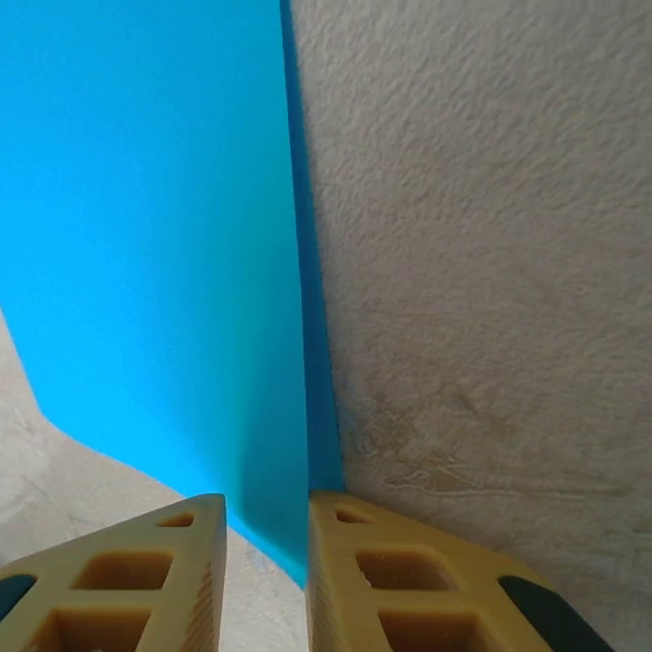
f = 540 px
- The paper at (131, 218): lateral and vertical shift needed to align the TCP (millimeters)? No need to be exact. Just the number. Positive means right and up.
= -23, +48
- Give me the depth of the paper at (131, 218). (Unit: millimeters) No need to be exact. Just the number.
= 90
